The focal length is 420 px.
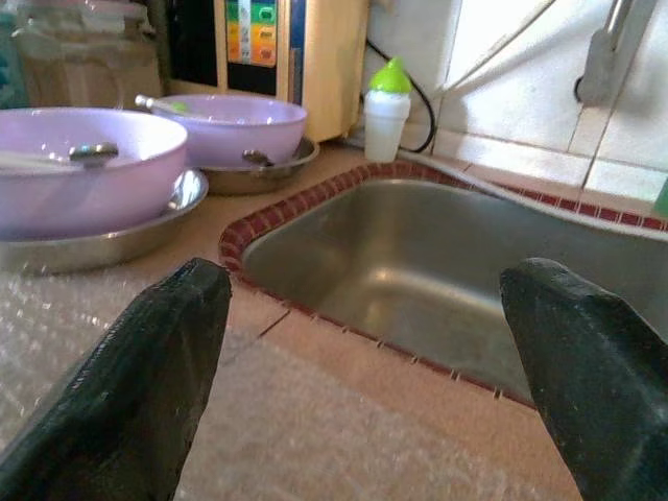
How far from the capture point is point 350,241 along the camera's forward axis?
48.7 centimetres

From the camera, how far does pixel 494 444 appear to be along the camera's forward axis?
0.159 meters

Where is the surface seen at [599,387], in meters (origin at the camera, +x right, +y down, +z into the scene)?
(0.042, 0.023, 0.066)

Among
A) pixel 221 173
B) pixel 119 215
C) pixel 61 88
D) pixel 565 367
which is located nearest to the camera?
pixel 565 367

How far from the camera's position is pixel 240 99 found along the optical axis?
455 millimetres

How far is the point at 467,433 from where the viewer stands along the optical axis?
0.533 ft

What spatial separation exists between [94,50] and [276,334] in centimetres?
38.2

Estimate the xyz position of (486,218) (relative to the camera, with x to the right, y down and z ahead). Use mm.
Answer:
(176, -31, 477)

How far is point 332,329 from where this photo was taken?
217 millimetres

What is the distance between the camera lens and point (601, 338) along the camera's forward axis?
0.215 feet

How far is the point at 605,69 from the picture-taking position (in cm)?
39.8

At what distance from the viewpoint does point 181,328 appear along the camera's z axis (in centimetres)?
7.0

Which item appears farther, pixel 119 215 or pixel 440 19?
pixel 440 19

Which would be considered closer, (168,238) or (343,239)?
(168,238)

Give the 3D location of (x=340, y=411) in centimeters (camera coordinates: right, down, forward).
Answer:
(0.3, 6.7, 16.7)

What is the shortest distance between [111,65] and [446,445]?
46.9cm

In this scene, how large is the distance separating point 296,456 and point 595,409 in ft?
0.355

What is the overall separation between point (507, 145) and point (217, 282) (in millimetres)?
521

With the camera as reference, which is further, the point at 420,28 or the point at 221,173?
the point at 420,28

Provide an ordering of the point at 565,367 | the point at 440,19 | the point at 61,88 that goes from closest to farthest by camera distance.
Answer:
the point at 565,367 < the point at 61,88 < the point at 440,19

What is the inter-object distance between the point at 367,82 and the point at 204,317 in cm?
55.8

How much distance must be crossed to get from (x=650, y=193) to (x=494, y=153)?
0.583 feet

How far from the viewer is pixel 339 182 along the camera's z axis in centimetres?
45.0
